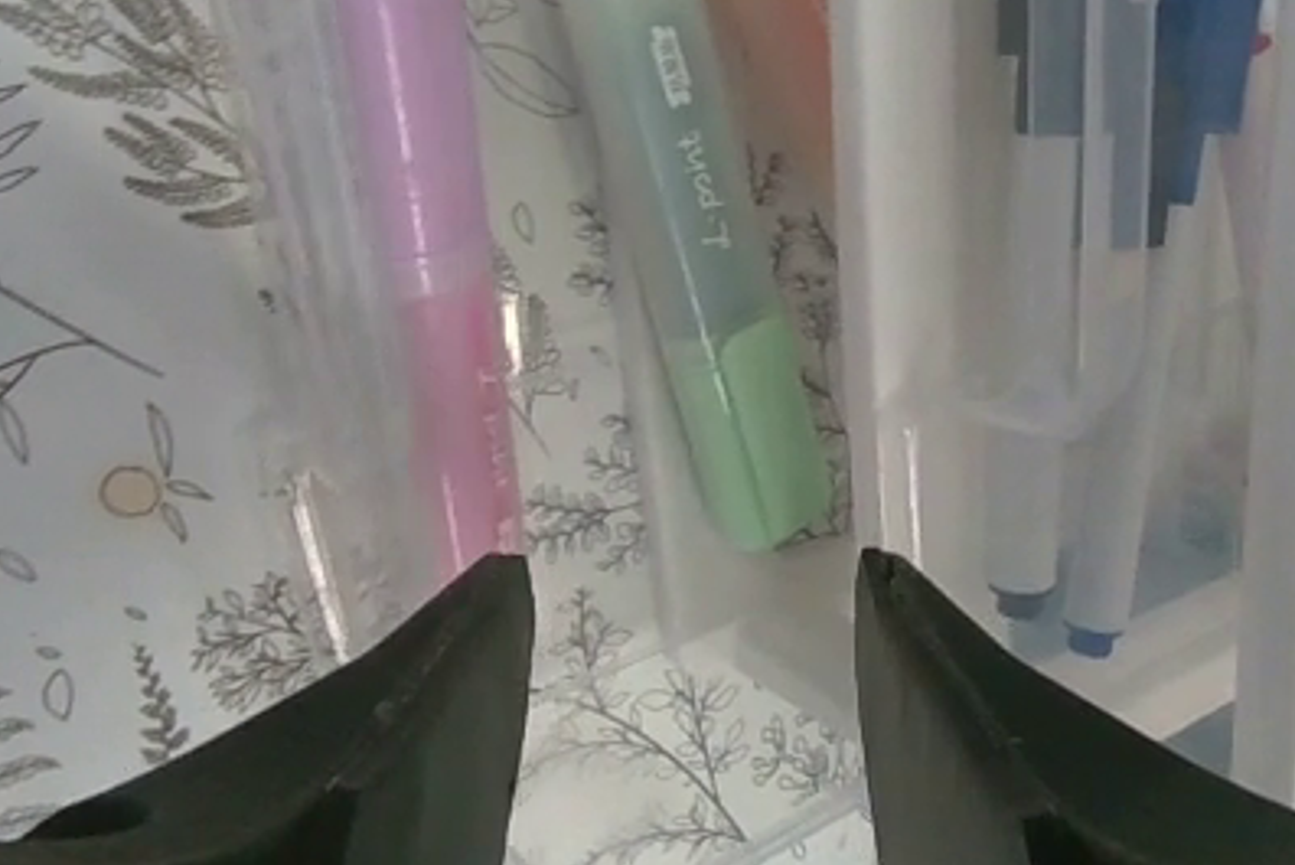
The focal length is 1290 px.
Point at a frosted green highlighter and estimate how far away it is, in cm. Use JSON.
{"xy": [676, 190], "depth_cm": 21.5}
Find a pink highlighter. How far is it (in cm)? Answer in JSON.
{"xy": [399, 8], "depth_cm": 17.5}
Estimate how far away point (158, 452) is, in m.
0.197
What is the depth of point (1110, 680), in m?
0.199
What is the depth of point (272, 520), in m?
0.209
